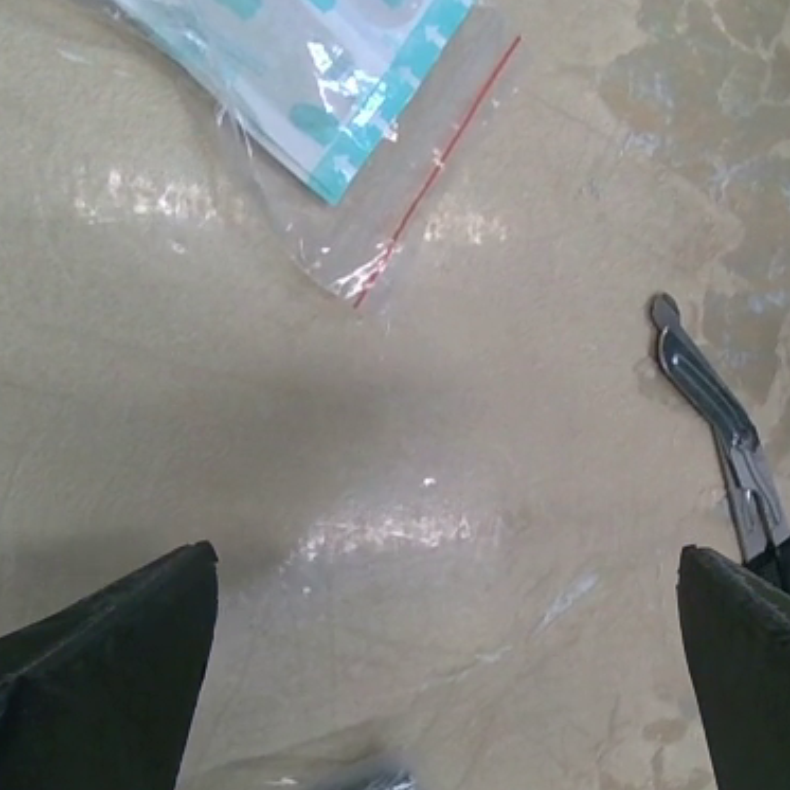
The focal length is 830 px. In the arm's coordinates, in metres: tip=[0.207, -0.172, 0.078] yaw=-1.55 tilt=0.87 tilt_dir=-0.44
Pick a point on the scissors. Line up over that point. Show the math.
Scissors: at (776, 555)
Where the gripper would land: (330, 502)
Offset right in the image ≈ 0.155 m
Offset up in the image ≈ -0.031 m
Image right, in the arm's axes = (cos(yaw), sin(yaw)) = (cos(-1.55), sin(-1.55)) = (0.021, -1.000)
Image up, in the arm's axes = (-sin(yaw), cos(yaw)) = (1.000, 0.021)
Move = offset right × image right + offset up × image up = 0.155 × (0.021, -1.000) + (-0.031) × (1.000, 0.021) = (-0.028, -0.156) m
New position = tip + move = (0.207, -0.172) + (-0.028, -0.156) = (0.179, -0.328) m
Distance to move = √((-0.028)² + (-0.156)²) = 0.158 m
Lined up already (within 0.02 m)? 0.158 ≥ 0.02, so no
